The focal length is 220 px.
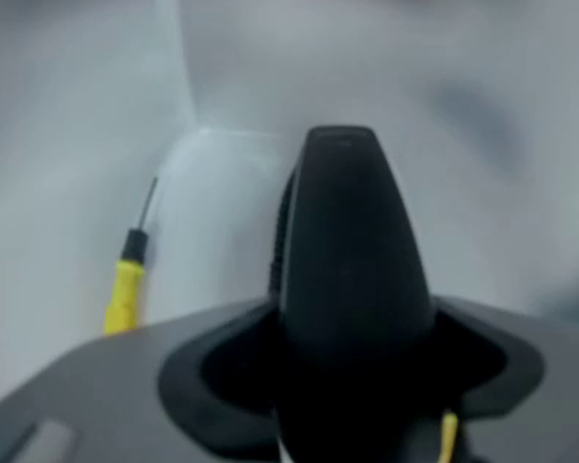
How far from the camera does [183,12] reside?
123mm

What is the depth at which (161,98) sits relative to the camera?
16.2cm

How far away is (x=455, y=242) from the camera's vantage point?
6.71 inches

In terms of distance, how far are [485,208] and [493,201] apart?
16mm

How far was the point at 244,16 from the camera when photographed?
13.0cm

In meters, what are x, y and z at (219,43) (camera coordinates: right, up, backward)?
(-0.071, 0.154, -0.151)

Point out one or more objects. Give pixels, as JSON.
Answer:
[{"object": "pen", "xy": [125, 283]}]

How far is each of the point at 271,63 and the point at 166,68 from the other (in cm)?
9.0

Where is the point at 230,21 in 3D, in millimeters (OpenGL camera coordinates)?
(-61, 165, -136)

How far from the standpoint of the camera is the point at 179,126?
7.24 inches

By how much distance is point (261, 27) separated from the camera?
0.442ft

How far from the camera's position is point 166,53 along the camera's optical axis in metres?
0.143

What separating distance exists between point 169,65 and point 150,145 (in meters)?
0.068

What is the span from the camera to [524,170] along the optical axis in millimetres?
164
